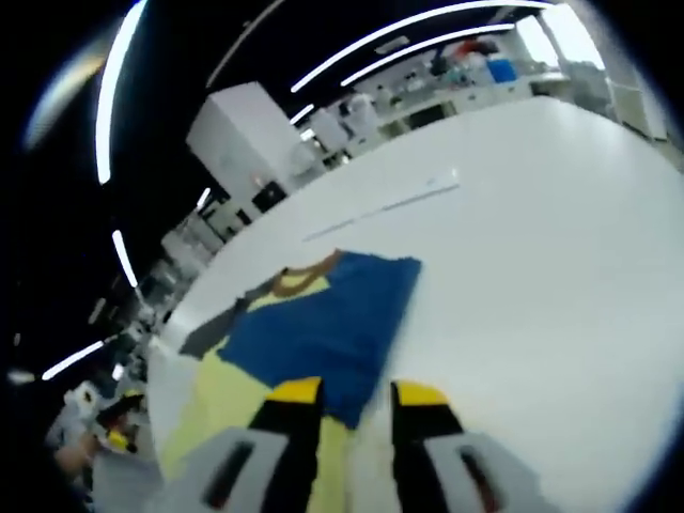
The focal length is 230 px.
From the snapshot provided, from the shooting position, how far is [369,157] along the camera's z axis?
754mm

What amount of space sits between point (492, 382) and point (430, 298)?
86mm

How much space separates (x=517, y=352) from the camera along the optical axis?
4.02 inches

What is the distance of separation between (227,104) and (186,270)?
448.7cm

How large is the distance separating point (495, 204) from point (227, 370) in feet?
1.314

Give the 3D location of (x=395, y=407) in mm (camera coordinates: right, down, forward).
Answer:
(19, 57, 83)

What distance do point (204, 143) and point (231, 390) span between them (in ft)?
11.260

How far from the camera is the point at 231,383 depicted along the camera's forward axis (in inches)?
9.37

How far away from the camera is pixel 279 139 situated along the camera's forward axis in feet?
8.376

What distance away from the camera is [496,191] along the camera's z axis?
0.211m

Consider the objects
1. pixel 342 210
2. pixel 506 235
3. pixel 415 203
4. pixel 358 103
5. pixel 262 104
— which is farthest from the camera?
pixel 358 103

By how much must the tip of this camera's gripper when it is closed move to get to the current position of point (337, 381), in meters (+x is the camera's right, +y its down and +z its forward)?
(-0.022, 0.023, 0.028)

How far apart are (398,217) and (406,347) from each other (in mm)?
196

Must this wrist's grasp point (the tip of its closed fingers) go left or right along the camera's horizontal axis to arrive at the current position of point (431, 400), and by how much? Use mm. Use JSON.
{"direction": "right", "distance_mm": 23}

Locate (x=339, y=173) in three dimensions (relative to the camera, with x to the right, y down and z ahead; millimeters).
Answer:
(-50, -404, 818)

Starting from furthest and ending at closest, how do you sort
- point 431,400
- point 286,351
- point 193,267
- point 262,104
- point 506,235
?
point 193,267
point 262,104
point 286,351
point 506,235
point 431,400

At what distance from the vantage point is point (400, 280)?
7.87 inches

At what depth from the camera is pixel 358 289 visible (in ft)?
0.748

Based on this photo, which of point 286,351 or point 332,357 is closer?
point 332,357

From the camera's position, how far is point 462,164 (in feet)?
1.002

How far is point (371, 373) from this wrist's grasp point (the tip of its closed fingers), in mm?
22

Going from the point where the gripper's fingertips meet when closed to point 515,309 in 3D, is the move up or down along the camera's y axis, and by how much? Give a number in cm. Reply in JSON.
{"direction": "up", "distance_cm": 3.3}

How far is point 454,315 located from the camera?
0.149 m

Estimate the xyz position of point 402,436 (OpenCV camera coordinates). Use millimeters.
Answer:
(19, 60, 67)

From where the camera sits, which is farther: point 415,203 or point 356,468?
point 415,203

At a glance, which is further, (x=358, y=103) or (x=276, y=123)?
(x=358, y=103)

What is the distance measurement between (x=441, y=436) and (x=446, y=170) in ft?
1.225
